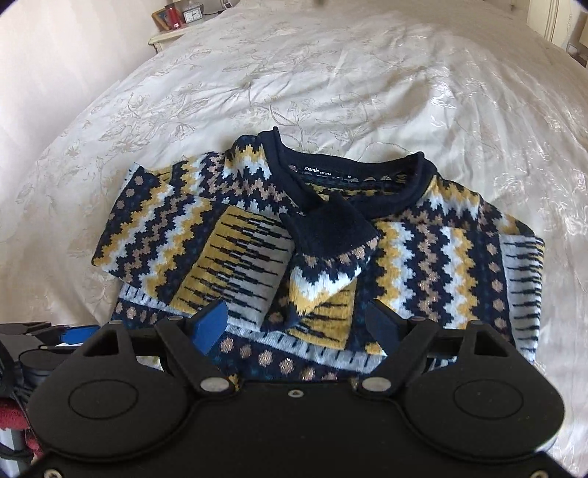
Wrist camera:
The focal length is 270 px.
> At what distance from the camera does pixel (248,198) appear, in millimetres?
281 millimetres
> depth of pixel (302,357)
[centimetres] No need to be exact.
19 centimetres
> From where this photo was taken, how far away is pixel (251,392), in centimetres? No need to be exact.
5 centimetres
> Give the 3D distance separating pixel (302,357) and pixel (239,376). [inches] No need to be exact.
2 inches
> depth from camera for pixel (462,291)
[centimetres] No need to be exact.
20 centimetres
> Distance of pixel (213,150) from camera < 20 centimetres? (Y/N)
N
